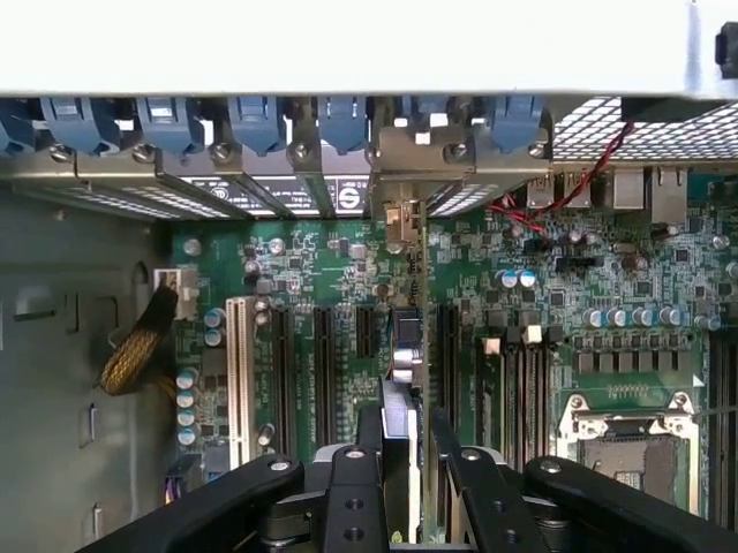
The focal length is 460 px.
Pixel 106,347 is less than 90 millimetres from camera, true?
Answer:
no
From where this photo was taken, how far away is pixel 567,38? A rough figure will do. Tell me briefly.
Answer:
Relative to the camera, pixel 567,38 sits at a depth of 75 millimetres.
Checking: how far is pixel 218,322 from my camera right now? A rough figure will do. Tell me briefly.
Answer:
From the viewpoint of this photo, pixel 218,322 is 220 millimetres away.
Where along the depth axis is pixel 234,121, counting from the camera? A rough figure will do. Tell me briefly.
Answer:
Pixel 234,121 is at a depth of 103 millimetres.
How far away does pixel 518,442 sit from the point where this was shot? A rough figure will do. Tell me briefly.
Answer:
The depth of pixel 518,442 is 230 millimetres.
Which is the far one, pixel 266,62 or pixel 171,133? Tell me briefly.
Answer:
Of the two, pixel 266,62 and pixel 171,133, the farther is pixel 171,133.
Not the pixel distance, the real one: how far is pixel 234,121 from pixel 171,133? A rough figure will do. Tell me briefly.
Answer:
Between pixel 234,121 and pixel 171,133, the distance is 16 millimetres.
